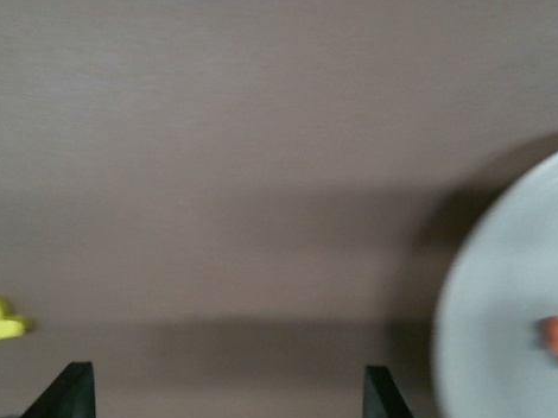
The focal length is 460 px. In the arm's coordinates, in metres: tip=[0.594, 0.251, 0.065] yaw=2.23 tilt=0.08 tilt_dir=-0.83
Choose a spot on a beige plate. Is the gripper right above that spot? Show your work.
Beige plate: at (498, 277)
Spot straight below the gripper: (250, 309)
Error right in the image: about 0.119 m
Error up in the image: about 0.019 m
Image right, in the arm's axes = (cos(yaw), sin(yaw)) = (cos(2.23), sin(2.23)) = (-0.612, 0.790)
Image up, in the arm's axes = (-sin(yaw), cos(yaw)) = (-0.790, -0.612)
Move = error right * image right + error up * image up = 0.119 * (-0.612, 0.790) + 0.019 * (-0.790, -0.612) = (-0.088, 0.082) m
Goal = tip + move = (0.594, 0.251) + (-0.088, 0.082) = (0.506, 0.333) m
Distance to move = sqrt((-0.088)^2 + 0.082^2) = 0.120 m
Lined up (within 0.02 m)? 0.120 >= 0.02, so no
